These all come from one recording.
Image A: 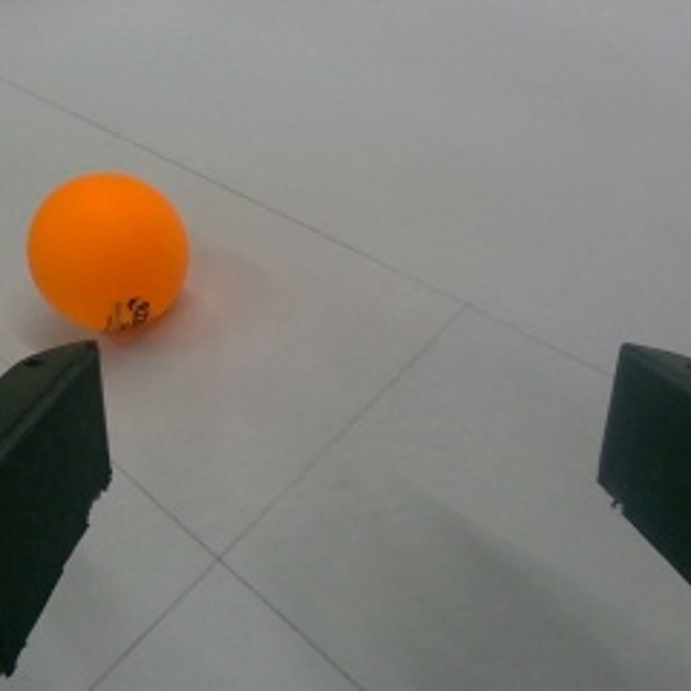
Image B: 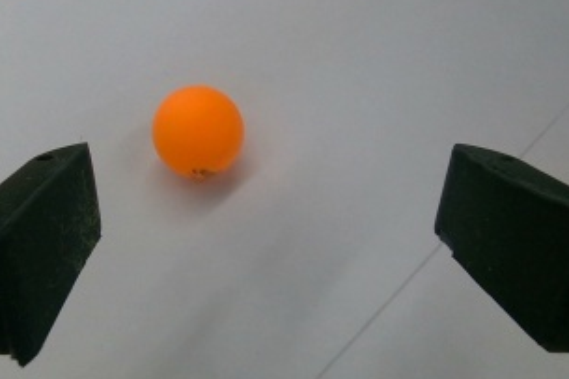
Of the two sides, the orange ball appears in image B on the left.
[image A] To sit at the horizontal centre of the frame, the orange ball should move right.
